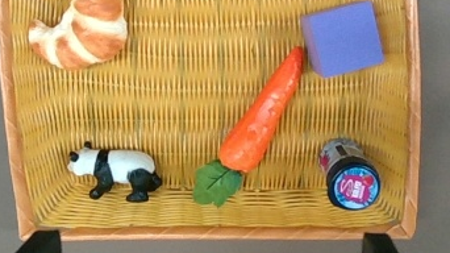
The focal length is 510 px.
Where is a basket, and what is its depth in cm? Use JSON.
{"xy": [211, 12], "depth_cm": 53.7}
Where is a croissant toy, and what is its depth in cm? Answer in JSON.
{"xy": [91, 32], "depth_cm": 49.0}
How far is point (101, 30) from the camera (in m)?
0.492
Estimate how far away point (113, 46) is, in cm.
50.3
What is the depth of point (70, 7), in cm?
50.2
